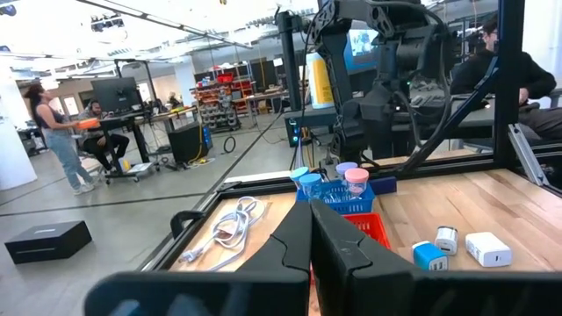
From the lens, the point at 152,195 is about 335.1 cm away.
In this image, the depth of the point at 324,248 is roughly 7.7 cm.
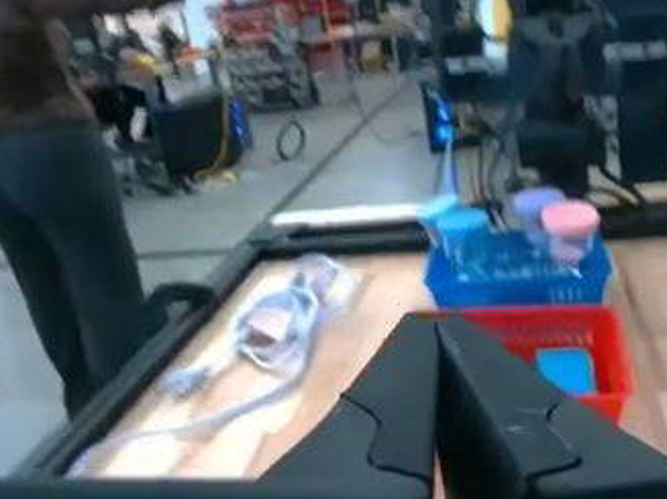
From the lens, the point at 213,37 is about 502.8 cm away.
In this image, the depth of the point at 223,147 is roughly 455.7 cm.
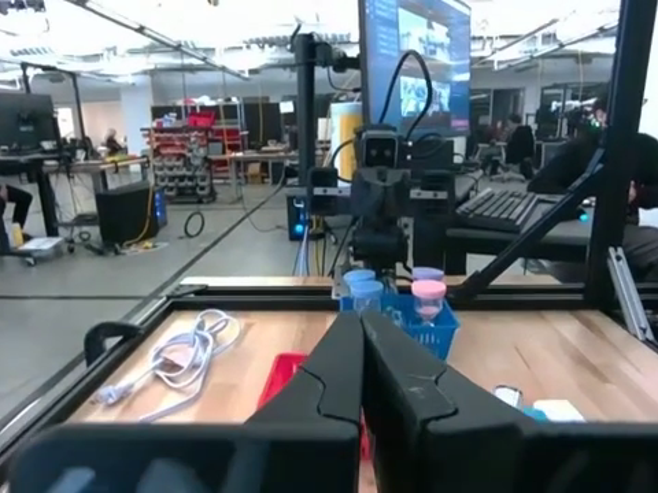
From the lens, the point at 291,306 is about 75.7 cm away.
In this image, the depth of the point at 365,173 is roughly 55.4 cm.
